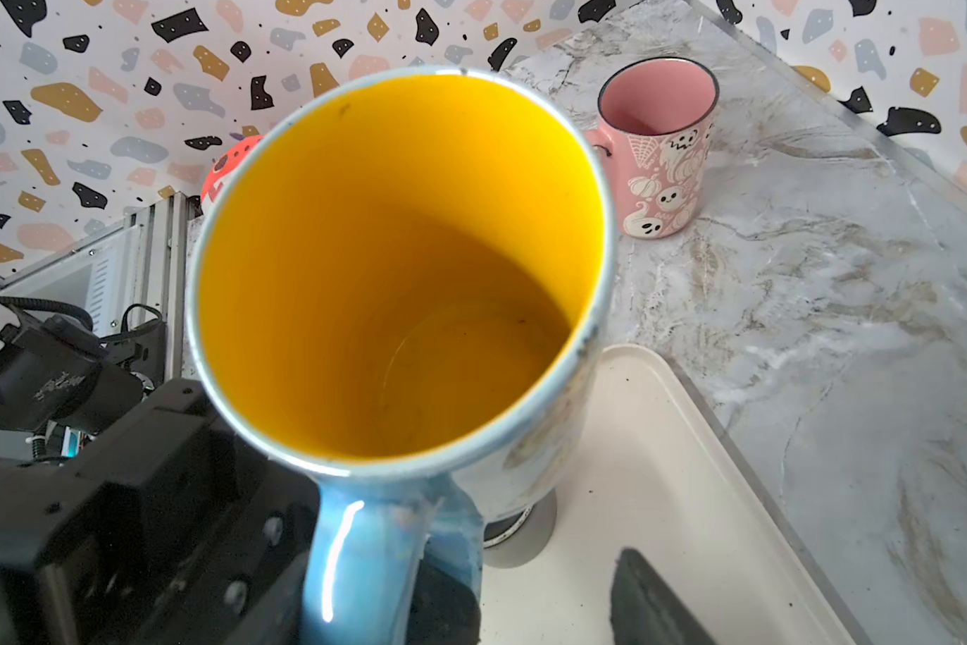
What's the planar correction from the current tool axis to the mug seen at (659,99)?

6.5 inches right; 2.1 inches up

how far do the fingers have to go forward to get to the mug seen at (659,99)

14.4 inches

